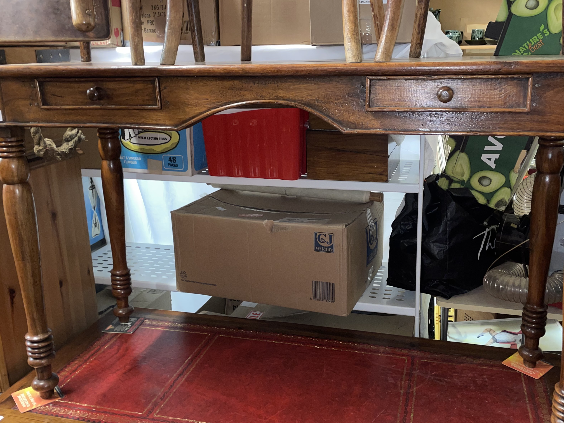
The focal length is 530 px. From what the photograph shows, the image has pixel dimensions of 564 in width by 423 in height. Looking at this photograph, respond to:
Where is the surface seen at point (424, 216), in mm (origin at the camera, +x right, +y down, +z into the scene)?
(444, 14, 1638)

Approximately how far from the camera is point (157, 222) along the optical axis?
8.08 feet

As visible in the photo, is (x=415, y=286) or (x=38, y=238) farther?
(x=415, y=286)

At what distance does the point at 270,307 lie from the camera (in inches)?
81.6

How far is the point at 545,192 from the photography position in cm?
126

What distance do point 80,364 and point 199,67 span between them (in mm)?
943

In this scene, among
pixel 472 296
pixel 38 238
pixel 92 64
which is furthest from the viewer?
pixel 472 296

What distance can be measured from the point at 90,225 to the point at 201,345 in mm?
1014

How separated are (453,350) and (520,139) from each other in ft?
2.41

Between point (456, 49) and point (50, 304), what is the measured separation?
1475 mm

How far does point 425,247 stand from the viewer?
165 cm

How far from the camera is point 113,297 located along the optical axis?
2220 millimetres

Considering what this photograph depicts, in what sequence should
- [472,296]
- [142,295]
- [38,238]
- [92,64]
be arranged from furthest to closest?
[142,295] > [472,296] > [38,238] > [92,64]

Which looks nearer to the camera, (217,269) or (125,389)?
(125,389)

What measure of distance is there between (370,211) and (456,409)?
2.36 feet

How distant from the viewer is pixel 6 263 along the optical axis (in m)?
1.50

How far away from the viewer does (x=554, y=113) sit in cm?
87

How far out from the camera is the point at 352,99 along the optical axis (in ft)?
3.21

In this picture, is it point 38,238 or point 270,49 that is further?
point 270,49

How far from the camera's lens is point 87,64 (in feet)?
3.92

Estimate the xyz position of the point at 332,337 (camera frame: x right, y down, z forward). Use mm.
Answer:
(150, 371, 1566)

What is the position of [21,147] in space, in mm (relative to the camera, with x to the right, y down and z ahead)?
(-594, -147, 1247)

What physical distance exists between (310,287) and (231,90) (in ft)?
2.57
